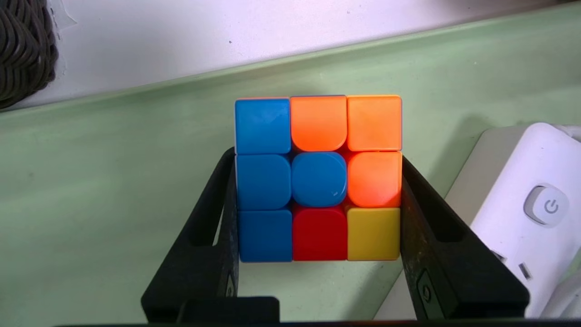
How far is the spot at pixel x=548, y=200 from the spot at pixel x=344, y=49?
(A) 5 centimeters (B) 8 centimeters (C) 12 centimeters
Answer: C
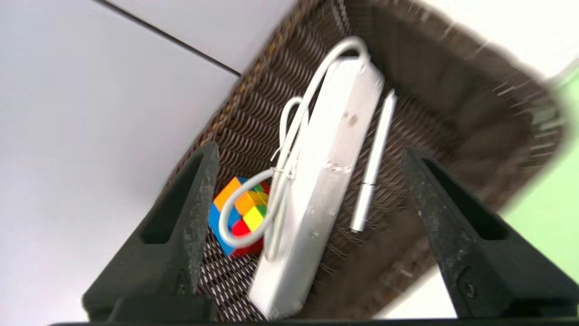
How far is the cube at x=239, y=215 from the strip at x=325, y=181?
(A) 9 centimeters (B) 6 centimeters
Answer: A
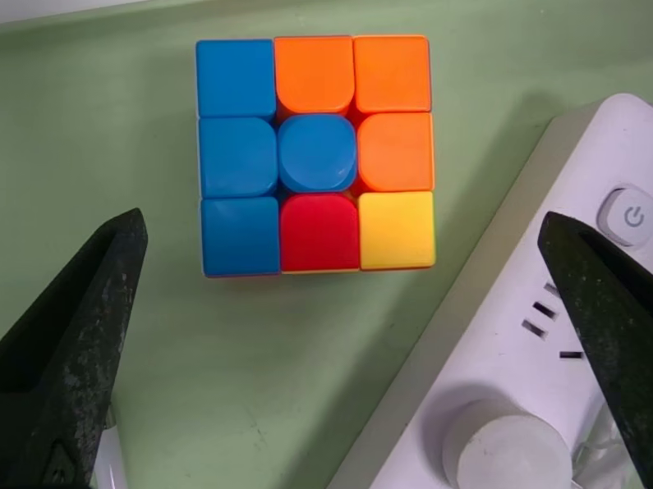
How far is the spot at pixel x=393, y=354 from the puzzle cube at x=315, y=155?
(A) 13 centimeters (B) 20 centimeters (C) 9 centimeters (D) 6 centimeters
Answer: C
